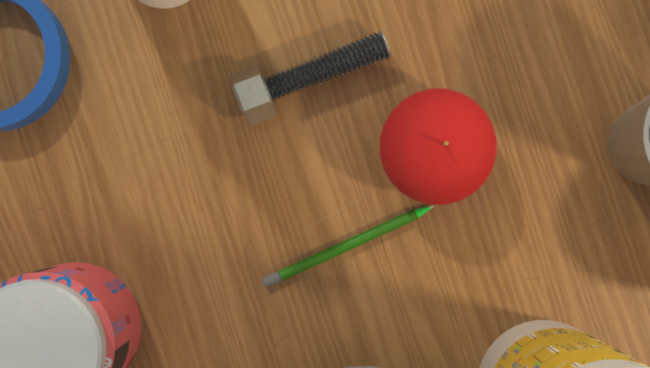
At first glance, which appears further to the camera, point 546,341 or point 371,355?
point 371,355

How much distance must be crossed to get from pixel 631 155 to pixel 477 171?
0.091 metres

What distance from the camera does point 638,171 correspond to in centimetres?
58.5

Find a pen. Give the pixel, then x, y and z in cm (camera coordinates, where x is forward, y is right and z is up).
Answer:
(344, 246), at (64.1, 1.3, -4.1)

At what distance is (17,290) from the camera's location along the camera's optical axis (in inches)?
21.22

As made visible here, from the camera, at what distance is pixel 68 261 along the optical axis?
2.123 feet

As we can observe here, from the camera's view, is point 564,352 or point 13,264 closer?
point 564,352

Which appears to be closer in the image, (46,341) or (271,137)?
(46,341)

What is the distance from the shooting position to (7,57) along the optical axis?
2.127ft

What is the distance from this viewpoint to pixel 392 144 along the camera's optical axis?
59.5 cm

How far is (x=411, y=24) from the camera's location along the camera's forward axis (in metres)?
0.649

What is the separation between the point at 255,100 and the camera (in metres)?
0.617

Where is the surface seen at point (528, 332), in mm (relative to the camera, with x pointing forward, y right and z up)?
(614, 127, -93)

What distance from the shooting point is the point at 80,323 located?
53.9 centimetres

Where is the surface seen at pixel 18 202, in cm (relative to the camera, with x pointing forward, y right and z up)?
(64.7, -20.2, -1.2)

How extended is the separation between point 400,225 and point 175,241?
0.148 metres

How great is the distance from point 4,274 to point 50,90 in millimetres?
127

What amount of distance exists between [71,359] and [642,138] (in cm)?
33.8
